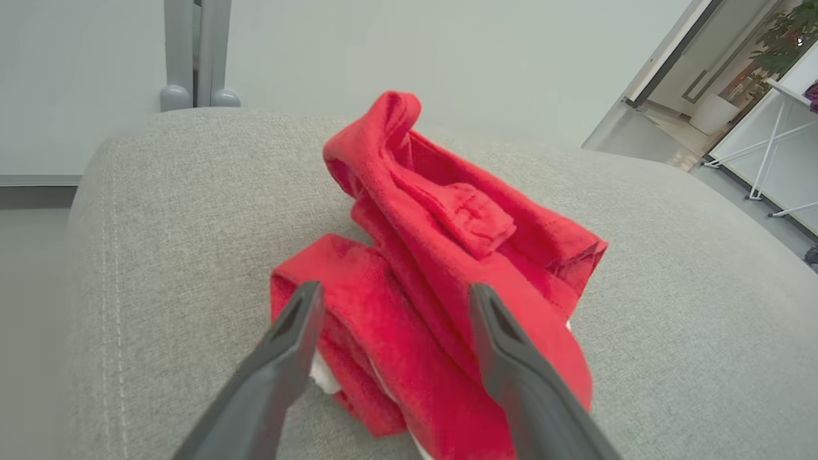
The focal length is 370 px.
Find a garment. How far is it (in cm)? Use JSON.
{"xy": [461, 231], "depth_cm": 13.3}
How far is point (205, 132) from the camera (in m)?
0.279
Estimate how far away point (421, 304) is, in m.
0.135
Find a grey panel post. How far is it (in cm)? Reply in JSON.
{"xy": [175, 93], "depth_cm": 51.7}
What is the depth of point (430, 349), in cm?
13.4
